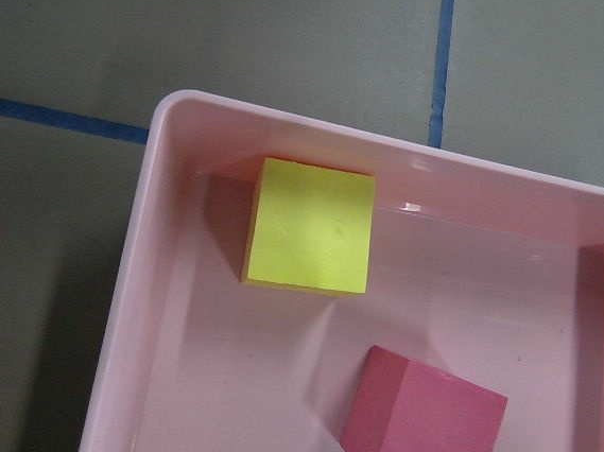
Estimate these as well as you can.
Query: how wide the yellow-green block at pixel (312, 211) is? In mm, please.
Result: Approximately 63 mm.
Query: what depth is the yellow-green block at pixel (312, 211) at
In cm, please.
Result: It's 25.7 cm away.
